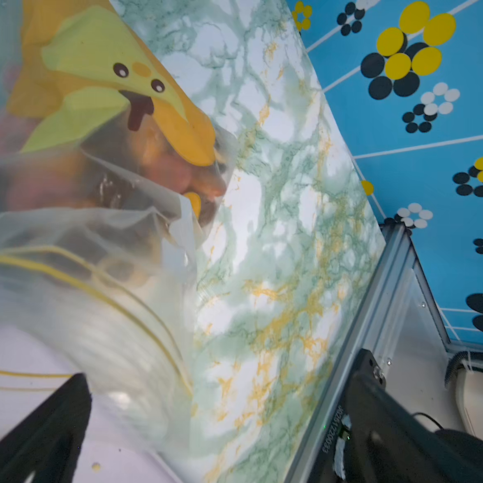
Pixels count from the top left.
Work out how the tool tip must move in its own frame to touch the ziploc bag at (81, 86). Round it. Write numbers in words. -> left: eight centimetres, up: nine centimetres and forward: thirteen centimetres
